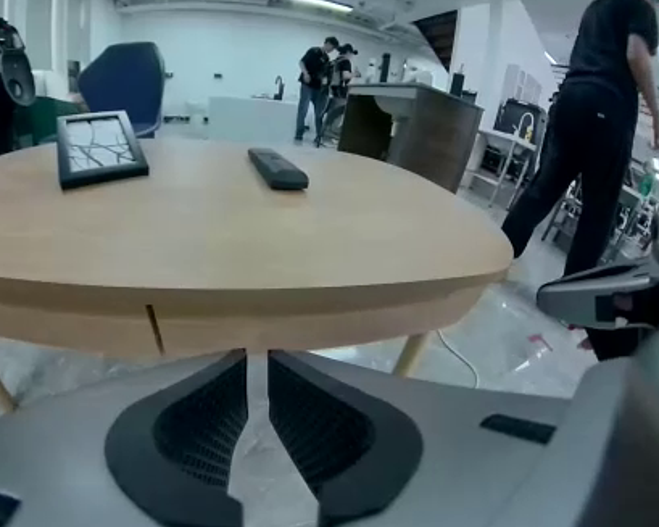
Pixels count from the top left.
[request] Taking 0.094 m as the threshold, is the light wooden coffee table at x=194, y=236 beyond it from the camera? (Y/N)
[reply] Y
[request] The light wooden coffee table at x=194, y=236 from the remote at x=277, y=168, distance? (in m) Tell me briefly.
[reply] I get 0.16 m.
[request] Which is nearest the camera out of the spot at pixel x=327, y=226 and the remote at x=277, y=168? Tell me briefly.
[reply] The spot at pixel x=327, y=226, it seems.
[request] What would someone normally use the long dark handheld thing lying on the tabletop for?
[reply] It looks like a remote control, which is used to operate a device such as a TV from a distance.
[request] I'm trying to figure out if the point at x=102, y=149 or the spot at pixel x=350, y=41 is closer to the camera. Which? Tell me briefly.
[reply] The point at x=102, y=149.
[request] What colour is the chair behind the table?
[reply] The chair is dark blue.
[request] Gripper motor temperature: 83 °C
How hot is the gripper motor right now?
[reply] 83 °C
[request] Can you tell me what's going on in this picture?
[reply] A gripper is in front of a round-edged wooden table holding a framed picture and a remote, with several people standing in a bright workspace behind it.
